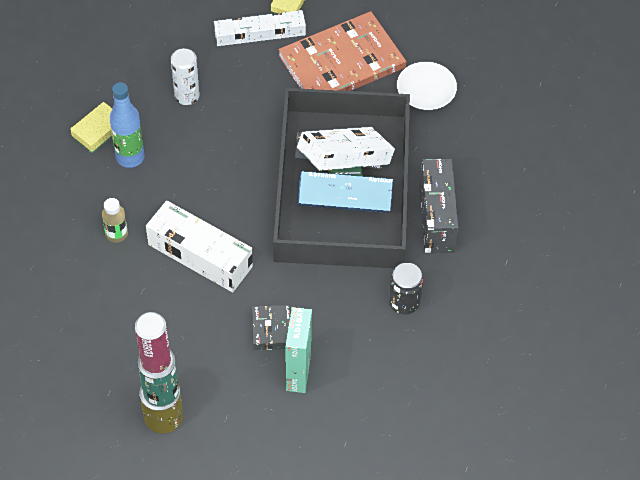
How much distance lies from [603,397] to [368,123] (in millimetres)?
774

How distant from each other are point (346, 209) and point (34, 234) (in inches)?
24.91

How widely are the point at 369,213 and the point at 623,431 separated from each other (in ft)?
2.214

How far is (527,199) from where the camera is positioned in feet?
10.778

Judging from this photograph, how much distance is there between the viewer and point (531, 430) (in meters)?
3.011

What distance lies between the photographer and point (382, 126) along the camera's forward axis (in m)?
3.373

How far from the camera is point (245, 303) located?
3147 mm

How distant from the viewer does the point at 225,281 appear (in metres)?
3.138

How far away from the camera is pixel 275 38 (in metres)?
3.494

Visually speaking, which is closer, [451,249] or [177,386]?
[177,386]

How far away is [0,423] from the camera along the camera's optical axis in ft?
9.853

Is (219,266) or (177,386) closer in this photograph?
(177,386)

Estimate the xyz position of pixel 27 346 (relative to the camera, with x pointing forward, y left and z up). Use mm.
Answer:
(3090, 566, -206)

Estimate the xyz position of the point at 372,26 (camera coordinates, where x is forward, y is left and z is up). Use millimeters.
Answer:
(3492, -115, 467)

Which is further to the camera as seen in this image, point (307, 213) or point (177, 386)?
point (307, 213)

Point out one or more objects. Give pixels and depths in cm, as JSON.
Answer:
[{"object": "sponge", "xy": [93, 128], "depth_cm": 332.5}]

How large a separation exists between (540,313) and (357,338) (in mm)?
366

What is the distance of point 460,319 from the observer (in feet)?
10.285
